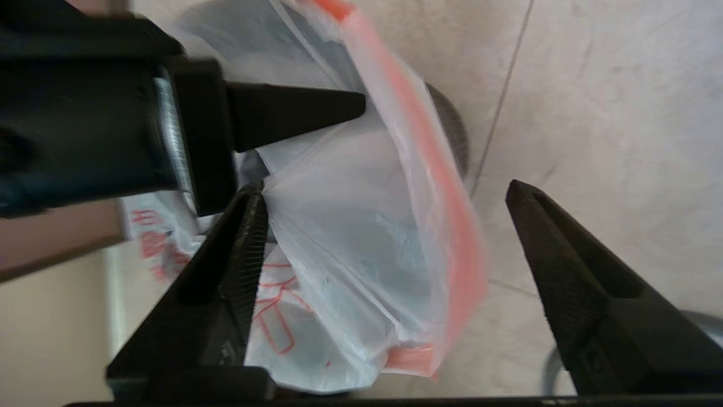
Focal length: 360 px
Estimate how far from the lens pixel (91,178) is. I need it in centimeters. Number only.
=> 13
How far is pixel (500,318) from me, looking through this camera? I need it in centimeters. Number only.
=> 46
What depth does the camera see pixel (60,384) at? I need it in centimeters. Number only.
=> 78
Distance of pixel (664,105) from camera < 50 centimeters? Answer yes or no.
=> Yes
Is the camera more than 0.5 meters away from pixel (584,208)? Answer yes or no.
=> No
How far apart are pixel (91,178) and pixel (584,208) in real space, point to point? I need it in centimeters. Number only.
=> 42
